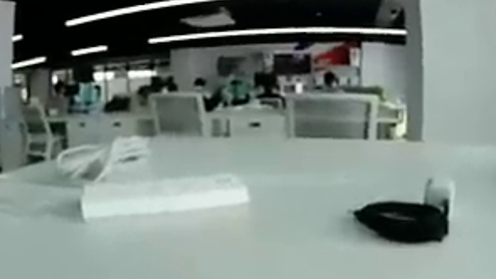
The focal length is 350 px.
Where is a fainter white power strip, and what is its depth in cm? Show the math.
Location: (163, 195)
Edges: (80, 202), (246, 187)
Apparent size = √((246 − 80)² + (202 − 187)²) = 167 px
Actual size ≈ 21.2 cm
Distance = focal length × actual size / apparent size = 350 × 21.2 / 167 = 44.4 cm
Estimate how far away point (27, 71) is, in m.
4.296
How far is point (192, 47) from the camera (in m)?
4.458
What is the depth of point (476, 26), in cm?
227.1
